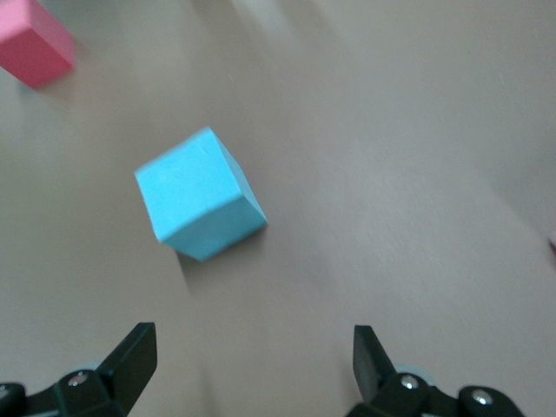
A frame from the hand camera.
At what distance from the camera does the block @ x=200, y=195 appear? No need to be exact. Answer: Approx. 223mm.
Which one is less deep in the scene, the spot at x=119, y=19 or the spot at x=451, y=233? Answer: The spot at x=451, y=233.
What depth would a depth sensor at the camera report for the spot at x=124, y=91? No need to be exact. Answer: Approx. 359mm.
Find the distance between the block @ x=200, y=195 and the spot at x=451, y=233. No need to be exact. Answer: Approx. 174mm.
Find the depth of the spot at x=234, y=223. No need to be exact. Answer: Approx. 245mm.
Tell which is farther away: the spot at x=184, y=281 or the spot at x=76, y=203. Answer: The spot at x=76, y=203.
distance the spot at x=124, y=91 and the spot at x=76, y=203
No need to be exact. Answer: Approx. 130mm.
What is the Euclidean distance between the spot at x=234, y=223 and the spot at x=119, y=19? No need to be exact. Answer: Approx. 331mm.
